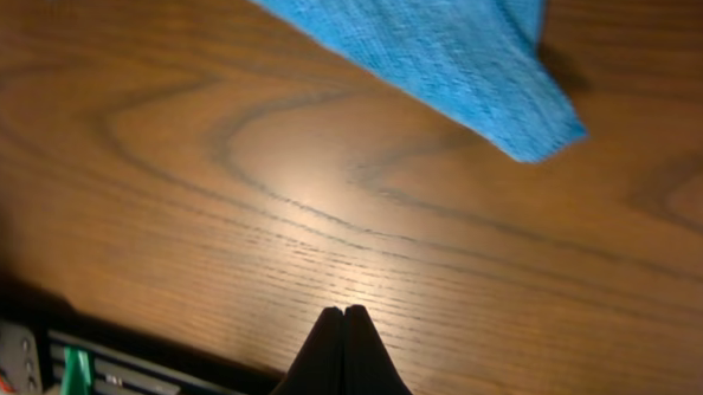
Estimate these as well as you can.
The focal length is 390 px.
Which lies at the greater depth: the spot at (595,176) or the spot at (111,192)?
spot at (111,192)
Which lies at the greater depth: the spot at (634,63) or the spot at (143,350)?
spot at (143,350)
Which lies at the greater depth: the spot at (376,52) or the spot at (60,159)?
spot at (60,159)
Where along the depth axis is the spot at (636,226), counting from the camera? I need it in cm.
19.2
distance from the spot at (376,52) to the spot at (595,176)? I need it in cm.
12.4
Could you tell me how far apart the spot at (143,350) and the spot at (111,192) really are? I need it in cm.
12.5
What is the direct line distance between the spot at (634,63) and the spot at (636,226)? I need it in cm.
7.8
